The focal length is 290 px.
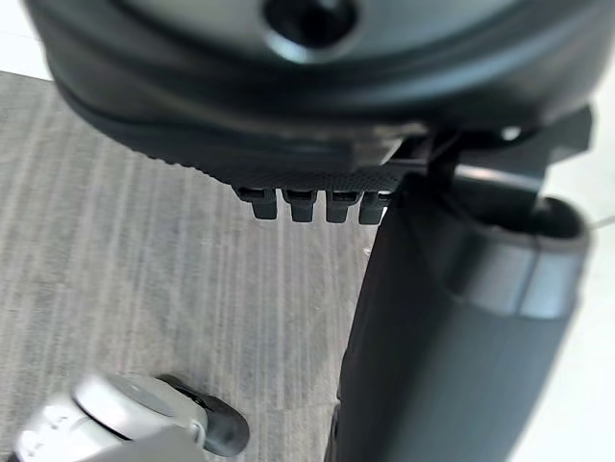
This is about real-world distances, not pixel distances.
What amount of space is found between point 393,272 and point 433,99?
0.03 meters

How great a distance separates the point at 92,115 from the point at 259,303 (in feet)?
1.88

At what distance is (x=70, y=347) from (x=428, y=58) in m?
0.63

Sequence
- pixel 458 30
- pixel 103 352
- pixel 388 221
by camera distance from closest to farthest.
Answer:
pixel 458 30 → pixel 388 221 → pixel 103 352

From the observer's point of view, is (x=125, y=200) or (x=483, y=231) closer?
(x=483, y=231)

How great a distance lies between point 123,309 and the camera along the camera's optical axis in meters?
0.51

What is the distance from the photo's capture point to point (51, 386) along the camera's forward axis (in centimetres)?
43.9

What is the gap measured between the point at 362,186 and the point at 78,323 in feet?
1.95

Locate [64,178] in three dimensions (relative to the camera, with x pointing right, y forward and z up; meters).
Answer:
(-0.486, 0.544, 0.127)

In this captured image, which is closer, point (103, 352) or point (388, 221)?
point (388, 221)

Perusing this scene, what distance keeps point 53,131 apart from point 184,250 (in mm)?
349

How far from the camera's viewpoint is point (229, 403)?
0.52 m

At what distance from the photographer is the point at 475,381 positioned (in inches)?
1.80

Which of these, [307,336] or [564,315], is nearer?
[564,315]

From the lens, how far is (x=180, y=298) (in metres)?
0.55

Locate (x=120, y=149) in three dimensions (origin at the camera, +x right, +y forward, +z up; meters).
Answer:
(-0.417, 0.600, 0.199)

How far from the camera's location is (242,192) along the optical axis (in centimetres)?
11.3

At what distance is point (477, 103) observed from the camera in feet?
0.14

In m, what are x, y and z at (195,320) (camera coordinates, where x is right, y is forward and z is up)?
(-0.236, 0.545, -0.142)

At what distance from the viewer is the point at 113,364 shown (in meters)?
0.48

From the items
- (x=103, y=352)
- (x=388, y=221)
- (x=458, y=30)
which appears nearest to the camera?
(x=458, y=30)

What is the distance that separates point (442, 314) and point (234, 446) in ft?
1.91

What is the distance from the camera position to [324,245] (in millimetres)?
698
